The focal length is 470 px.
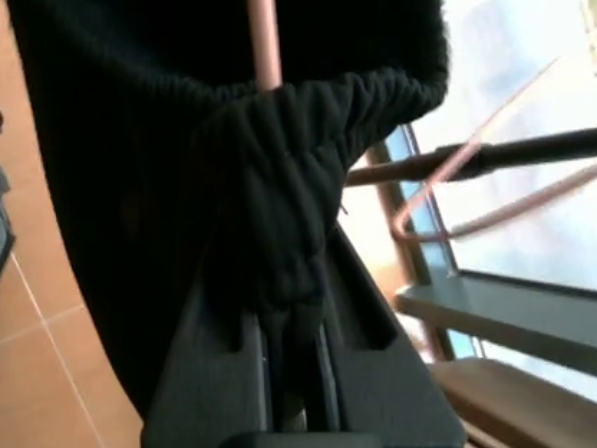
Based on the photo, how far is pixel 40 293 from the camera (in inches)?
40.52

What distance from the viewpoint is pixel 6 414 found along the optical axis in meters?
0.986

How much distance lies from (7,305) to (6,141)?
382 mm

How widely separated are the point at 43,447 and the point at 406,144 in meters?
1.210

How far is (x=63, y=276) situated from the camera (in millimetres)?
1037

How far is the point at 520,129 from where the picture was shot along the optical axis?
3.746 ft

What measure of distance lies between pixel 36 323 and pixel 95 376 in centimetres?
19.5

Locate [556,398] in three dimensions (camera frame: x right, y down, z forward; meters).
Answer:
(0.525, 0.360, 1.014)

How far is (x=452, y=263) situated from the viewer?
143.8 centimetres

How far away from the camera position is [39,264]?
102.2cm

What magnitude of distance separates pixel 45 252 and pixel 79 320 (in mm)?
187

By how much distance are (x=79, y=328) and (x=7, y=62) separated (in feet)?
2.102

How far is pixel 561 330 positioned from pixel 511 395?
0.601 feet

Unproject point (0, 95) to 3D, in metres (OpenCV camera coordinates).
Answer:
(-0.665, -0.289, 0.947)

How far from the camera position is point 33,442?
1.012 m

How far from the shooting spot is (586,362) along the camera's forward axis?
0.961m

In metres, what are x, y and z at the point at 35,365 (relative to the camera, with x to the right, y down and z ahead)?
(-0.627, 0.339, 1.018)

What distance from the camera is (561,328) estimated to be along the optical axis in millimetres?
1032
